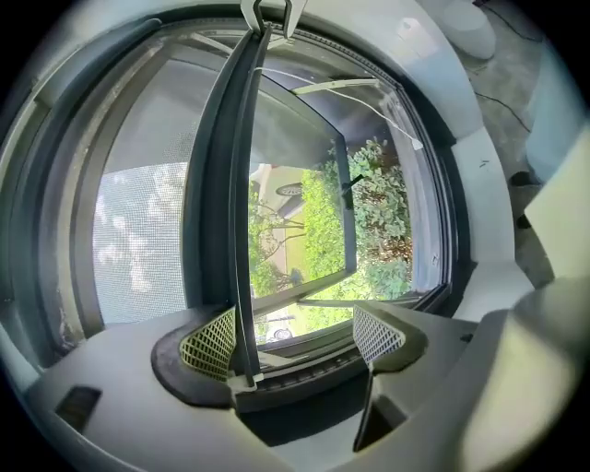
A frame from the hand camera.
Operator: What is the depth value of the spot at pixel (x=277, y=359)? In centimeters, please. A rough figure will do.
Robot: 14 cm.
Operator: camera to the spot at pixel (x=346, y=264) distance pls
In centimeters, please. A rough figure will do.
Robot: The spot at pixel (x=346, y=264) sits about 57 cm away.
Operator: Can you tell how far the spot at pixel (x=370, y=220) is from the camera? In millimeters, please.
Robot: It's about 602 mm away.
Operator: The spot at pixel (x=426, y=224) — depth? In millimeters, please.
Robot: About 309 mm.
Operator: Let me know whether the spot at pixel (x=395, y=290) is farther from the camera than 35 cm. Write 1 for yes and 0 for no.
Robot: 1
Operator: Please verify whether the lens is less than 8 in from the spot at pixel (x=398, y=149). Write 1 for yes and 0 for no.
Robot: 0
